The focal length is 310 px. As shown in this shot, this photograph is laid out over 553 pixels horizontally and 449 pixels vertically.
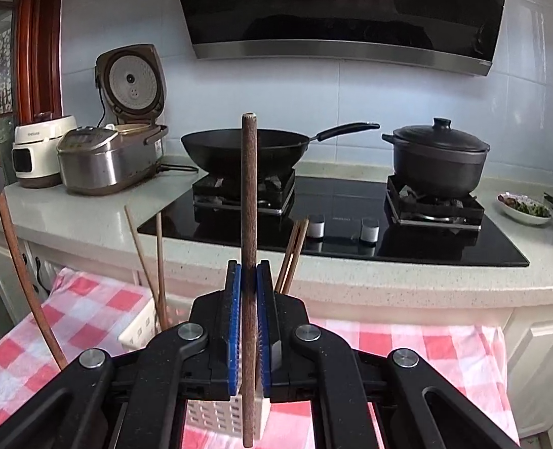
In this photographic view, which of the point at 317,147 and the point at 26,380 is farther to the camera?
the point at 317,147

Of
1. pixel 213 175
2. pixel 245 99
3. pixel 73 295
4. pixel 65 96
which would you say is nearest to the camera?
pixel 73 295

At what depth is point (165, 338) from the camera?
0.077 metres

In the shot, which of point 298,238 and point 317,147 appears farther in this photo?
point 317,147

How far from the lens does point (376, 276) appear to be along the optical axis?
47.8 centimetres

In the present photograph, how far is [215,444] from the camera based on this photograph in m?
0.300

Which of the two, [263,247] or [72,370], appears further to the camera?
[263,247]

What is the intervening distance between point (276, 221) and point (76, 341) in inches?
17.98

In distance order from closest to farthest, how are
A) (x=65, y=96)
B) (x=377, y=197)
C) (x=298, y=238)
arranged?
1. (x=298, y=238)
2. (x=377, y=197)
3. (x=65, y=96)

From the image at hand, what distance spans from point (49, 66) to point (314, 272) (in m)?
1.363

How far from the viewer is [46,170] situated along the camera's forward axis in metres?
0.812

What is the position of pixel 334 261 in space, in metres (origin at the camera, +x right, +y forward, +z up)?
(0.098, 0.517, -0.063)

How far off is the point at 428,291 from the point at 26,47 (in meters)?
1.619

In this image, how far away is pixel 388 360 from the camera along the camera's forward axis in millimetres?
76

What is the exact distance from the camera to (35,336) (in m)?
0.401

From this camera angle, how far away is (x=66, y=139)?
71.8 centimetres

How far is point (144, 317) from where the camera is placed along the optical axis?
1.015 feet

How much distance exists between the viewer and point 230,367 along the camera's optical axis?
0.245 feet

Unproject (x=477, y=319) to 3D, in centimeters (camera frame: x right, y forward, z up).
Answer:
(36.7, 46.5, -17.9)

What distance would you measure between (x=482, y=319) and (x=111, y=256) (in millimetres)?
704

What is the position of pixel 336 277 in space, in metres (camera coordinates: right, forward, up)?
(0.094, 0.479, -0.083)

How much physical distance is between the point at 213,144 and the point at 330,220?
0.385 m

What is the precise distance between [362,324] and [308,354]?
0.469 meters
